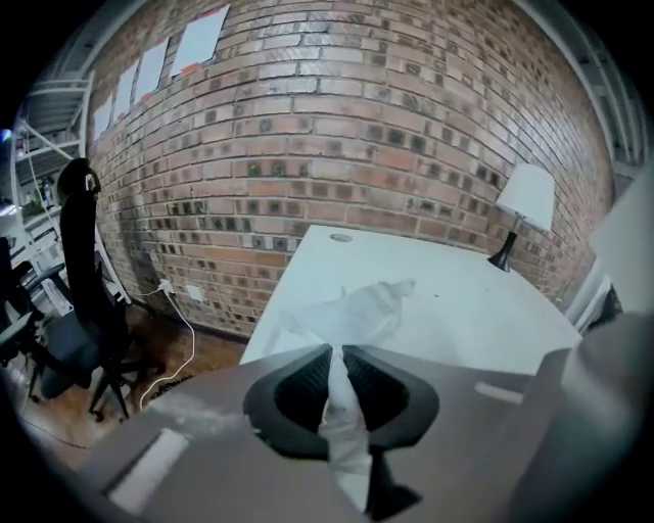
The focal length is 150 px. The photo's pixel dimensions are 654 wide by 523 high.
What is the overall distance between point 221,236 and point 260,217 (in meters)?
0.189

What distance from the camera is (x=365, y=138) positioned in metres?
0.346

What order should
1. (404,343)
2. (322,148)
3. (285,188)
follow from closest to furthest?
(404,343), (322,148), (285,188)

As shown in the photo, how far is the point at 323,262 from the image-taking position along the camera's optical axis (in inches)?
10.98

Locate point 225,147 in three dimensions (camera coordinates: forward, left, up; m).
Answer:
(0.350, 0.331, 0.373)

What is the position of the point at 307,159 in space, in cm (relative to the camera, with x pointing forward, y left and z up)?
(38.1, 7.1, 30.5)

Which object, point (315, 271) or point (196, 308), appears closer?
point (315, 271)

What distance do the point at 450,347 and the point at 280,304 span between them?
8.18 inches

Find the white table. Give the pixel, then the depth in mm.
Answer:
[450,297], 223 mm

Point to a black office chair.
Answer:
(77, 305)

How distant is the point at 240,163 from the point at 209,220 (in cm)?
23.9

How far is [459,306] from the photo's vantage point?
20.4 centimetres

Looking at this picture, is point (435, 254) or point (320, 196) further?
point (320, 196)

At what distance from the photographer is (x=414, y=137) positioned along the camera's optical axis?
0.332 m

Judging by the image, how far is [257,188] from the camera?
42.1cm

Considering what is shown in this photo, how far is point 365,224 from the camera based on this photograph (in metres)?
0.473

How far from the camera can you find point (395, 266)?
11.69 inches

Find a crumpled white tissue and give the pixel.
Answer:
(352, 313)

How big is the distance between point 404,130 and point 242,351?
127.1cm

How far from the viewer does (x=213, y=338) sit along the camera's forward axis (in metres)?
0.822
